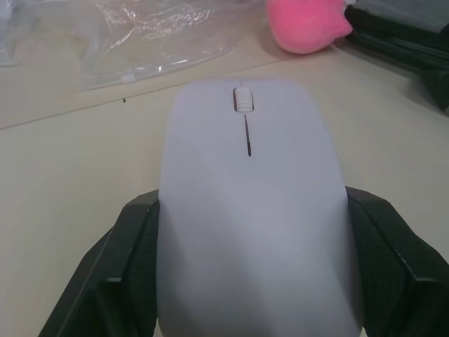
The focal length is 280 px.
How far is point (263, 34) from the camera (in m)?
0.310
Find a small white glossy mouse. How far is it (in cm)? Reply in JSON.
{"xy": [257, 259], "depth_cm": 7.2}
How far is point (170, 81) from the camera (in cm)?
25.6
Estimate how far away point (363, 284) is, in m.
0.071
